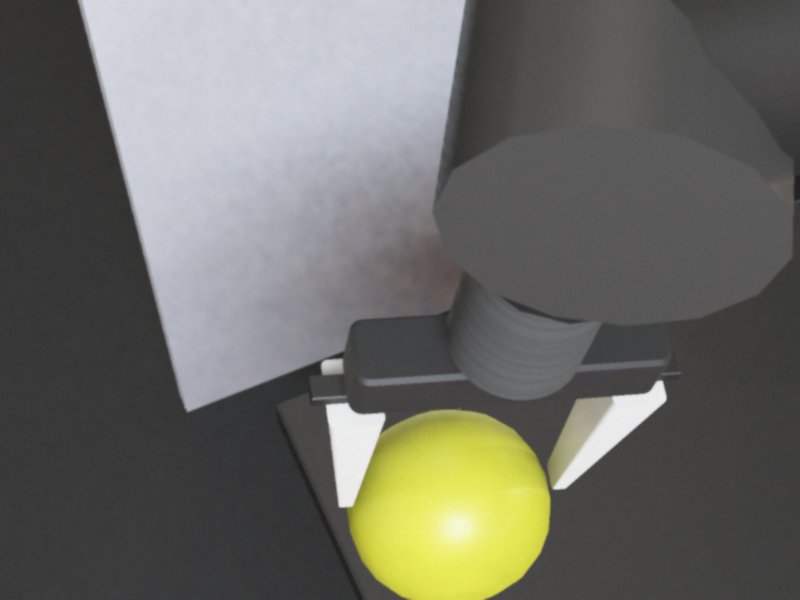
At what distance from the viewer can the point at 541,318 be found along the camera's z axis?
1.543ft

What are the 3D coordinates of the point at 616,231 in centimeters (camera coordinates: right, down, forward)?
(5.2, -1.7, 38.2)

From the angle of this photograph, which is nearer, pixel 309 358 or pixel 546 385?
pixel 546 385

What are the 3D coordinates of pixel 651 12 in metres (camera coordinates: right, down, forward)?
(0.058, -0.066, 0.363)

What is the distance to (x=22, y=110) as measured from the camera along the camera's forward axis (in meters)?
1.814

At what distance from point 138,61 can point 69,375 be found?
574 millimetres

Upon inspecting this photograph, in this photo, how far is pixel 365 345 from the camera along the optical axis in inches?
20.65

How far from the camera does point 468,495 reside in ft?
2.007

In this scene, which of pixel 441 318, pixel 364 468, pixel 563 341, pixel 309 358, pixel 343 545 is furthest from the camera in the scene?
pixel 309 358

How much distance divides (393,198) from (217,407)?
0.323m

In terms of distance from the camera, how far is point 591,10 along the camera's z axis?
1.198 ft

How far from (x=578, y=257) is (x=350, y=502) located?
0.258 meters

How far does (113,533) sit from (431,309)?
400mm

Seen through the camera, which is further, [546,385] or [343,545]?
[343,545]

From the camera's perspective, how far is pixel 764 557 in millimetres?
905

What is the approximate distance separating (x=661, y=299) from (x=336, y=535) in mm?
534

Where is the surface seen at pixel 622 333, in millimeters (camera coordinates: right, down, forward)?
(76, 11, 540)

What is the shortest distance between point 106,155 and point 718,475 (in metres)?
1.033

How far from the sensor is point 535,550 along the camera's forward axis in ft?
2.082

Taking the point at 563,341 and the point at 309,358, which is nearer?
the point at 563,341

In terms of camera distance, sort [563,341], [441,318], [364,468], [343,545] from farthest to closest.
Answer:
[343,545], [364,468], [441,318], [563,341]

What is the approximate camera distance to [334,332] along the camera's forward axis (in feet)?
5.297

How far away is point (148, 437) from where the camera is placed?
63.21 inches
